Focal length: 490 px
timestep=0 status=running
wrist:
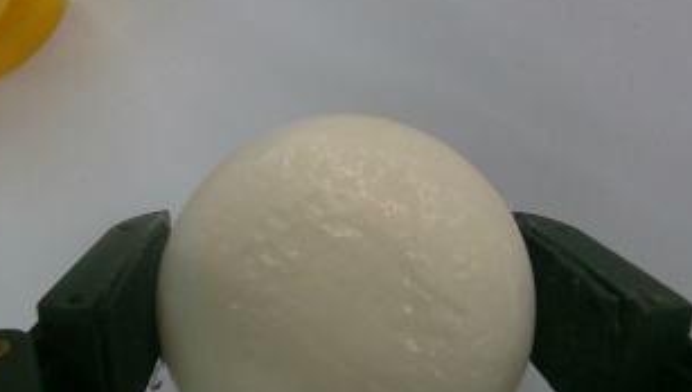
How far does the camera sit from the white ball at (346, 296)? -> 2.9 inches
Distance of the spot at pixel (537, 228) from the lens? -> 3.5 inches
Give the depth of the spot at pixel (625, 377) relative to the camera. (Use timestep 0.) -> 2.7 inches
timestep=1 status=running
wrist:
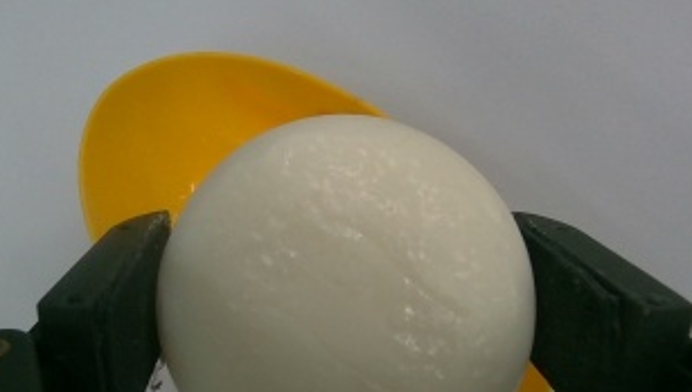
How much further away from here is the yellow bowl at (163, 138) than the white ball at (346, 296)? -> 2.4 inches
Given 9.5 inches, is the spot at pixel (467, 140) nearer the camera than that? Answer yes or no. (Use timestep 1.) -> Yes
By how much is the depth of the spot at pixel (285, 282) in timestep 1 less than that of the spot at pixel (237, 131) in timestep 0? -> 3.3 inches
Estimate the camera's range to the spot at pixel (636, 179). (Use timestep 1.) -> 6.8 inches
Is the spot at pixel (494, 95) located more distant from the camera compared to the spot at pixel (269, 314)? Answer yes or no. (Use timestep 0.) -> Yes
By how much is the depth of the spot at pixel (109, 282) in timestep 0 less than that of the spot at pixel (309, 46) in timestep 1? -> 4.7 inches
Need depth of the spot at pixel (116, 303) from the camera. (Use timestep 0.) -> 2.6 inches
